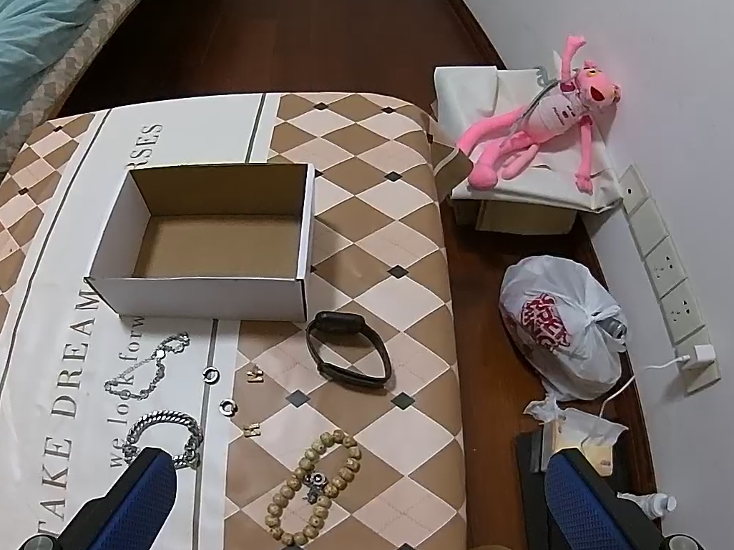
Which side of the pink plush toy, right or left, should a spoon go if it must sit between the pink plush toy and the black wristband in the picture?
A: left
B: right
A
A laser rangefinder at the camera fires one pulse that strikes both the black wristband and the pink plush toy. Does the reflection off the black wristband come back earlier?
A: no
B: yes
B
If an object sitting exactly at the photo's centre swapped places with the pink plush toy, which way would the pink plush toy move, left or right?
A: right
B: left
B
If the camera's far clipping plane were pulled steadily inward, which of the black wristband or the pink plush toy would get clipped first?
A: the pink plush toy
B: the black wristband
A
